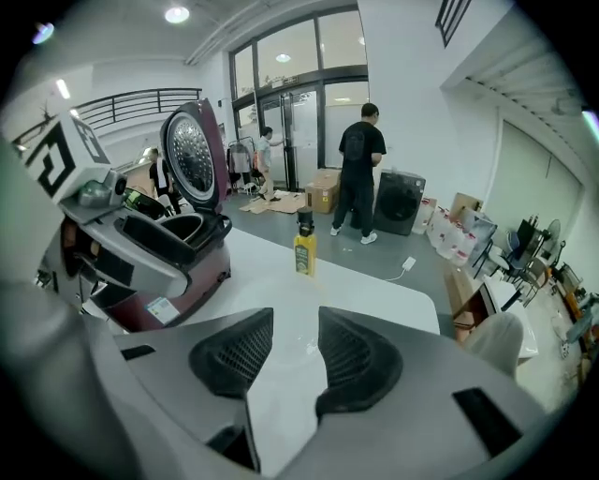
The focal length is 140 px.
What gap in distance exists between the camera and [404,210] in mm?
1621

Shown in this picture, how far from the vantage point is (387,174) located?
1.550 meters

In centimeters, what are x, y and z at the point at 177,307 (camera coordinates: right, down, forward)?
(-23.9, 14.0, 21.3)

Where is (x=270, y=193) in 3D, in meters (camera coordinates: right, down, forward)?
(-0.618, -0.970, 3.063)

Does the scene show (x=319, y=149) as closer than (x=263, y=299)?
No

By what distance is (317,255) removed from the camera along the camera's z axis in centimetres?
161.1

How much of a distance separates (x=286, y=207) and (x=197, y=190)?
2.471 meters

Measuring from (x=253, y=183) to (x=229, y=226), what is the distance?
3.852m

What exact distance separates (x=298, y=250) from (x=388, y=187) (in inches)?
73.82

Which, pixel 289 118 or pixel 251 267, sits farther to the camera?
pixel 289 118

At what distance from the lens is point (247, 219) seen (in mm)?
2504

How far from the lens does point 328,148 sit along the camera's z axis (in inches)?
103.04

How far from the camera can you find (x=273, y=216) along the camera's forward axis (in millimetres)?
2545

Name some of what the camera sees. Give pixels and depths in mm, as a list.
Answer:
- yellow bottle (304, 246): 320 mm

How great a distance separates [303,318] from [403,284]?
4.436ft

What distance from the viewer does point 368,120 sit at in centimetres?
110.6

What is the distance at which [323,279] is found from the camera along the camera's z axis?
382 millimetres

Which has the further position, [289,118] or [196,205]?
[289,118]
